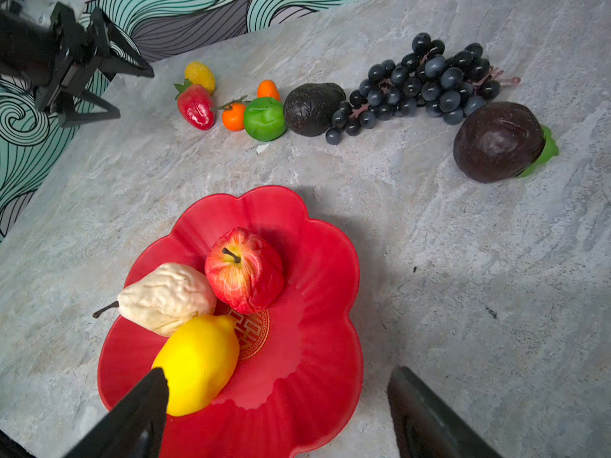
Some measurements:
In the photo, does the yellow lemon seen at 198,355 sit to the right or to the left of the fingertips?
Left.
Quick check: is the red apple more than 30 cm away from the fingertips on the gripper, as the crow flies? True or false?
False.
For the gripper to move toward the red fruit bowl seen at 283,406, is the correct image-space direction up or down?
Down.
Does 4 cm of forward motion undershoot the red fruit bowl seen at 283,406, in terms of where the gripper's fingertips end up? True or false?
True.
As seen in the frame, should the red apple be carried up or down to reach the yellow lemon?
Down.
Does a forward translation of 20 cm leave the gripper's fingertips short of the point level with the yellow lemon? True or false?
False.
